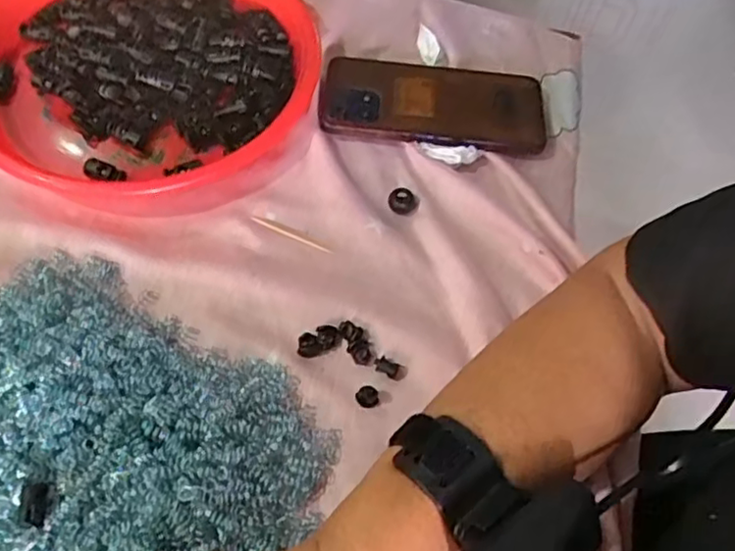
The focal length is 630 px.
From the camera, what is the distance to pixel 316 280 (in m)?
0.396

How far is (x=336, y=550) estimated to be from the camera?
0.264 meters

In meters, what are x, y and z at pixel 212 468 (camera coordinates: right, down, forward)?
(-0.079, 0.099, 0.319)

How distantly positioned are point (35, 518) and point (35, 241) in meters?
0.179

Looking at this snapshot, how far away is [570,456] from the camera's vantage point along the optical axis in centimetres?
30.9

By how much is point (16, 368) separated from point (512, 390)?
25.9 cm

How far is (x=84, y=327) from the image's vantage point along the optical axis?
13.76 inches

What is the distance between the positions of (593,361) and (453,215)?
152 millimetres

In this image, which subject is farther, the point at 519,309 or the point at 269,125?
the point at 269,125

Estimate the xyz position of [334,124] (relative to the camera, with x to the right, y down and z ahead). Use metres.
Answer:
(-0.024, -0.109, 0.452)

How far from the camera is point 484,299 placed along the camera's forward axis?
391mm

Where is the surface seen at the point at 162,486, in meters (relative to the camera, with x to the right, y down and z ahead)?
(-0.102, 0.105, 0.308)

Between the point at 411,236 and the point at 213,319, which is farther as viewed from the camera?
the point at 411,236

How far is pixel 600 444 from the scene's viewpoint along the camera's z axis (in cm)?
31.4

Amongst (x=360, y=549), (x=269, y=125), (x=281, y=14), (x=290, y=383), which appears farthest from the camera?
(x=281, y=14)

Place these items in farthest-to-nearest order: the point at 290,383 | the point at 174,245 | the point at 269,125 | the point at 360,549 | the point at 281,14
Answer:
the point at 281,14 > the point at 269,125 > the point at 174,245 > the point at 290,383 > the point at 360,549

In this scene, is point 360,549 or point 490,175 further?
point 490,175

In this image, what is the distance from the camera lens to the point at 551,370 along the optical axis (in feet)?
1.022

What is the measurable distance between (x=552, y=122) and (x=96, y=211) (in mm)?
339

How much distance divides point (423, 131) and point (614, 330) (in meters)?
0.205

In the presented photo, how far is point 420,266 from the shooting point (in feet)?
1.334

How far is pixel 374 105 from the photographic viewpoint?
45.9 cm
